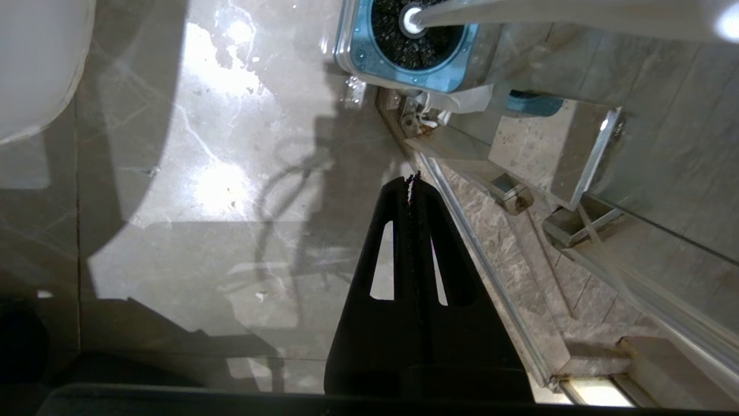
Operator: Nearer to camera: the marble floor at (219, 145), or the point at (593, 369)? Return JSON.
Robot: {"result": "marble floor at (219, 145)"}
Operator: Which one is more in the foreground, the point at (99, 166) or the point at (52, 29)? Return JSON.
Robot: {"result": "point at (52, 29)"}
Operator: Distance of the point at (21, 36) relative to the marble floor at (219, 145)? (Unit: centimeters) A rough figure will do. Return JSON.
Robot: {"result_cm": 19}
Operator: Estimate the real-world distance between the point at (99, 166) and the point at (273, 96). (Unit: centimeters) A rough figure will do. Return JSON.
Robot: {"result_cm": 22}
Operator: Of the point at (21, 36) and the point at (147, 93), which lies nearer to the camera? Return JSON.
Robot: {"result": "point at (21, 36)"}
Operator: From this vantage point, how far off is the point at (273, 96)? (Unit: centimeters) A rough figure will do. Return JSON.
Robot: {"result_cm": 44}
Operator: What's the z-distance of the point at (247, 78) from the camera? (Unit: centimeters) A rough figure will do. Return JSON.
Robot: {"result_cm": 43}
